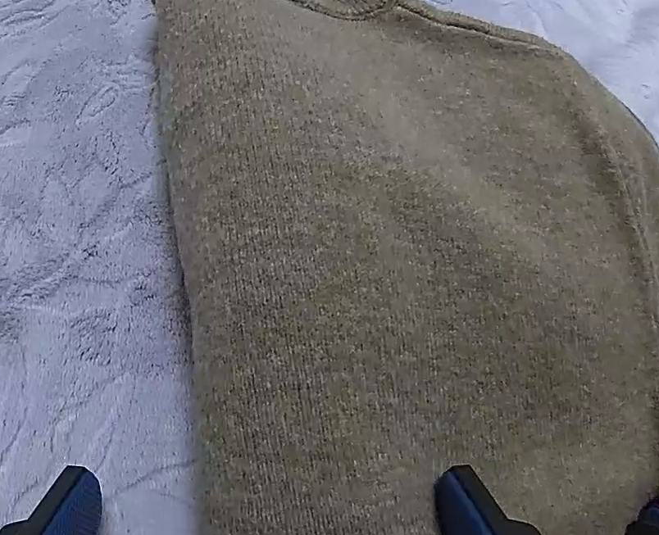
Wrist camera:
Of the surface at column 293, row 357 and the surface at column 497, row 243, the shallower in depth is the surface at column 293, row 357.
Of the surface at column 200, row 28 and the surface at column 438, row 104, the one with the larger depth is the surface at column 438, row 104.
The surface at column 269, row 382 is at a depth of 10.0 centimetres.
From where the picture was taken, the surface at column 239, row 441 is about 9.8 centimetres away.
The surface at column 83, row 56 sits 16.4 centimetres from the camera.
